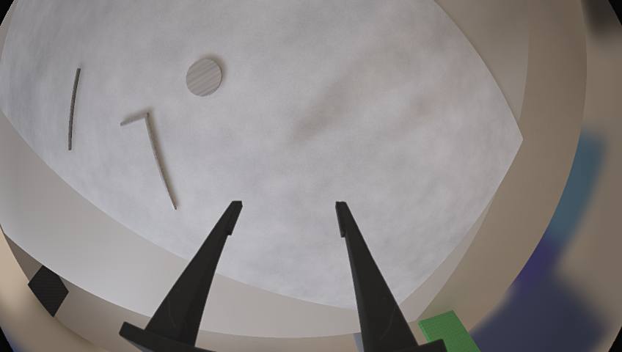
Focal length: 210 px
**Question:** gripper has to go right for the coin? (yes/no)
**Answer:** no

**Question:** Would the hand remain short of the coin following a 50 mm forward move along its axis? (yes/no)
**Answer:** no

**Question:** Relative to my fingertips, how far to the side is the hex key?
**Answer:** 95 mm to the left

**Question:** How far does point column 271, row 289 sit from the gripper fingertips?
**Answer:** around 118 mm

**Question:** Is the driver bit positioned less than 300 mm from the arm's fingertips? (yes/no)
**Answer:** yes

